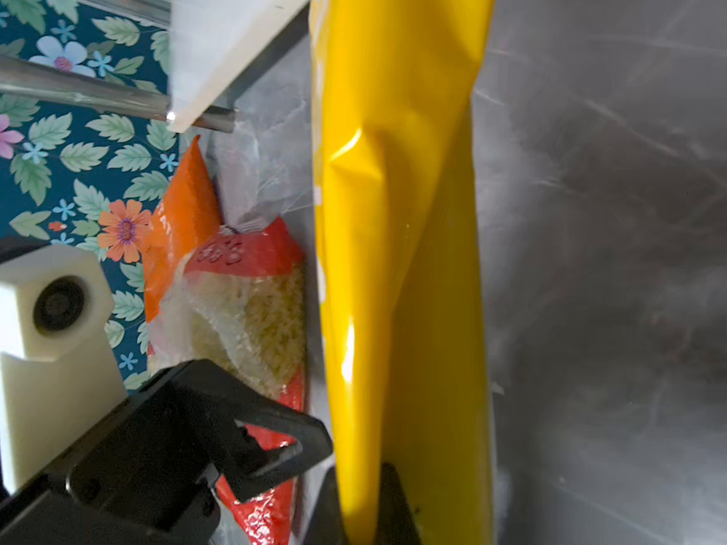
I need to know which is nearer the camera, the surface at (587, 508) or the surface at (307, 482). surface at (587, 508)
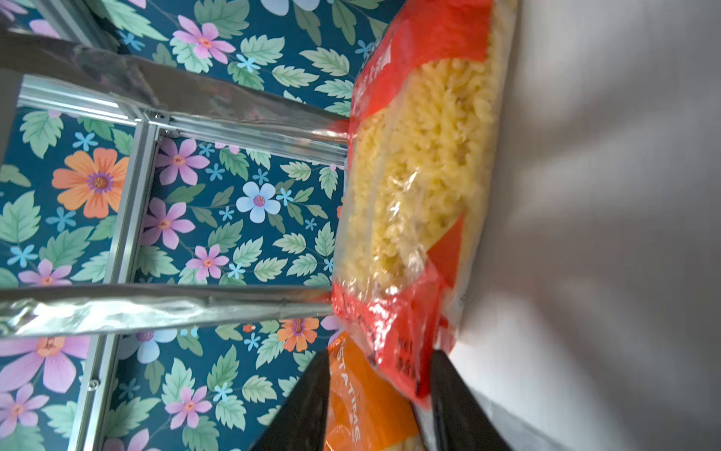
I need to know which is nearer the camera, the surface at (87, 420) or the surface at (465, 102). surface at (465, 102)
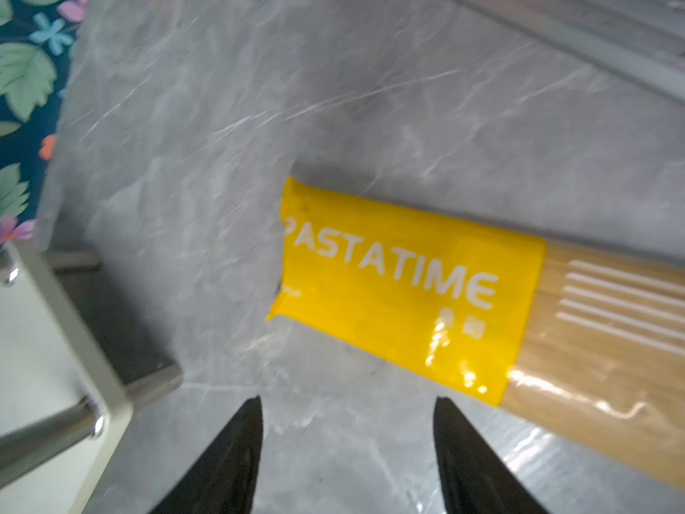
I need to know which is nearer the camera, the surface at (322, 242) or the surface at (288, 484). surface at (322, 242)
